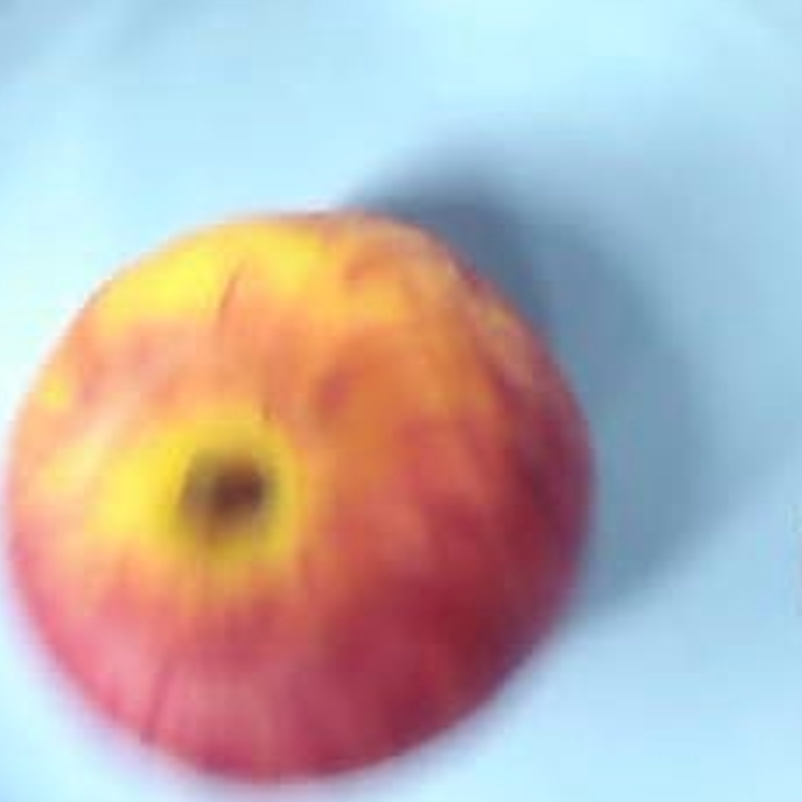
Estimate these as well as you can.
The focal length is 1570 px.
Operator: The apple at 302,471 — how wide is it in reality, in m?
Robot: 0.066m
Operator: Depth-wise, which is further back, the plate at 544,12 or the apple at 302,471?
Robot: the plate
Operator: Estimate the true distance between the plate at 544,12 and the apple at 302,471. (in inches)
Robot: 3.5in
